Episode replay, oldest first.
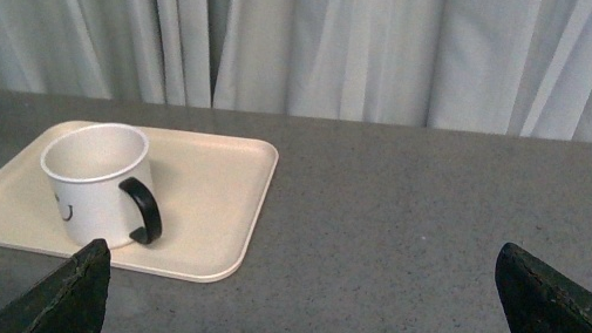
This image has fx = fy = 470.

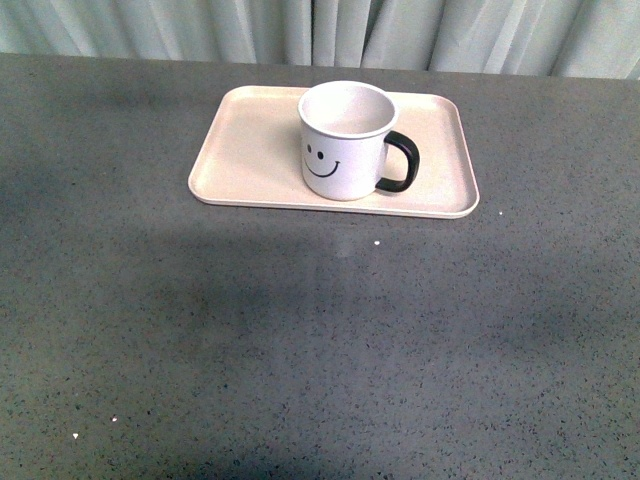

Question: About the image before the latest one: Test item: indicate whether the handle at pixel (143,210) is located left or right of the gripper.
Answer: left

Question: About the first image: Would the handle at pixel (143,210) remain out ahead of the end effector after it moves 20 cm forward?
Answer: yes

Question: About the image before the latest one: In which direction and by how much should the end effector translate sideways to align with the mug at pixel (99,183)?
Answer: 14.5 cm left

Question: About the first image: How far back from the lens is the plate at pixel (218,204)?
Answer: 49.3 cm

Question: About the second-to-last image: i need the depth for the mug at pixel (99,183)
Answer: 38.3 cm

